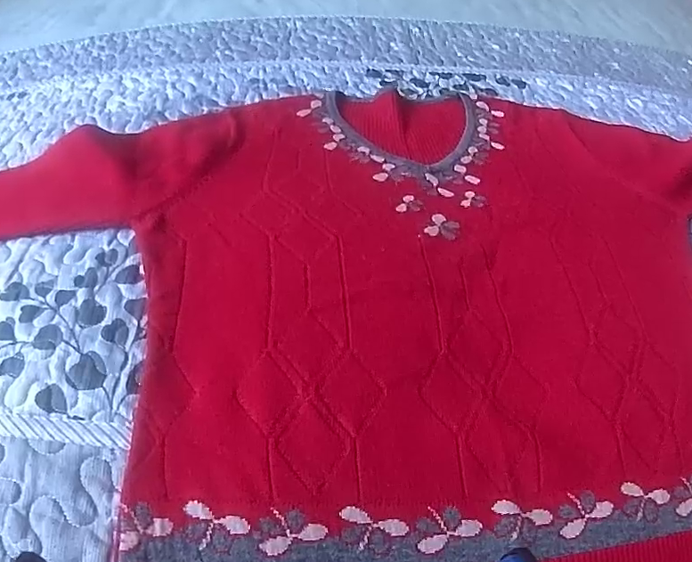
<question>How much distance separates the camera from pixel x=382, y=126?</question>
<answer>20.8 inches</answer>
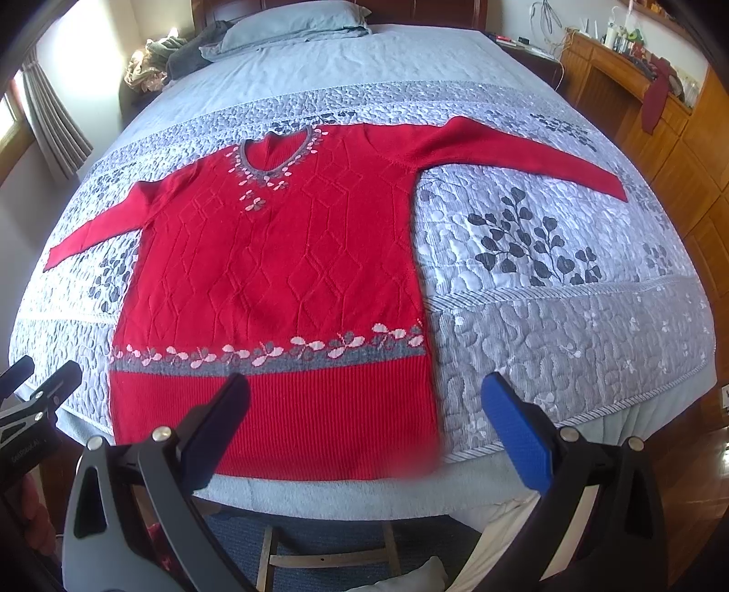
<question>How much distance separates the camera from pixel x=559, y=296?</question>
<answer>10.7 inches</answer>
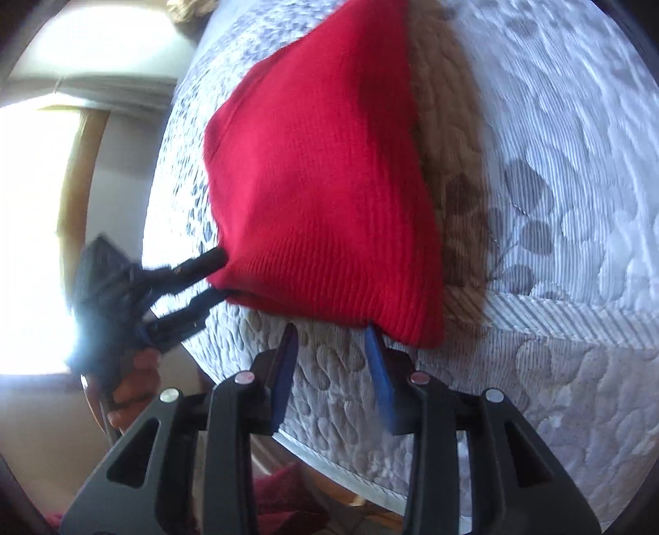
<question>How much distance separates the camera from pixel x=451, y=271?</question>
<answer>4.6 inches</answer>
